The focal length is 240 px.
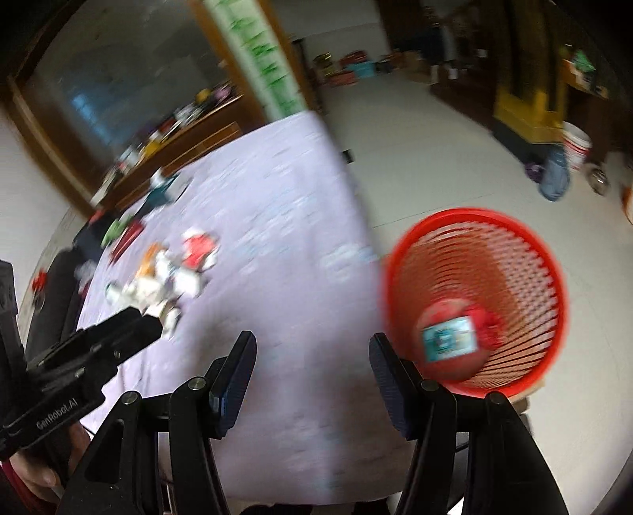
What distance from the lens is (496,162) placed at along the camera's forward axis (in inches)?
48.53

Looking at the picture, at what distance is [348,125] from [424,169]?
3.536 feet

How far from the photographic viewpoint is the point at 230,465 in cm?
19.4

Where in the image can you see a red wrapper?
[488, 321]

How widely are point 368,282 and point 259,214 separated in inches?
9.56

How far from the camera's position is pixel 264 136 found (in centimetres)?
63.9

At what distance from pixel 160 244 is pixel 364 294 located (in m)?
0.50

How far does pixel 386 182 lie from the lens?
1447 millimetres

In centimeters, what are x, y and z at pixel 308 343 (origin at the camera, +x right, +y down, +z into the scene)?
(-0.3, 7.4, 24.9)

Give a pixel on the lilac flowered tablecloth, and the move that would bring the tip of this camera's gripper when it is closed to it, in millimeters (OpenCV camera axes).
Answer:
(268, 222), offset (-72, -120, 259)

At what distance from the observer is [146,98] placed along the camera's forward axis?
2.18m

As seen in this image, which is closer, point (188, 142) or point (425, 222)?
point (425, 222)

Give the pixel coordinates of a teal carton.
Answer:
[449,339]

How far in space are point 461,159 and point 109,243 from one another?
2071mm

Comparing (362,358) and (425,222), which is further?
(425,222)

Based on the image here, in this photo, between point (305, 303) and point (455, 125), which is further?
point (455, 125)

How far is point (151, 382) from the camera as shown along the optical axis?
0.967 ft

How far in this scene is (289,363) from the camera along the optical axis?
0.805 feet

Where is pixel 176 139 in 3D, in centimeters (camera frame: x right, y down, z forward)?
(-67.5, -66.8, 94.0)

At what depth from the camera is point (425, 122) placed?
1.74 m

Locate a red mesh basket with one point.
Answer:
[514, 254]
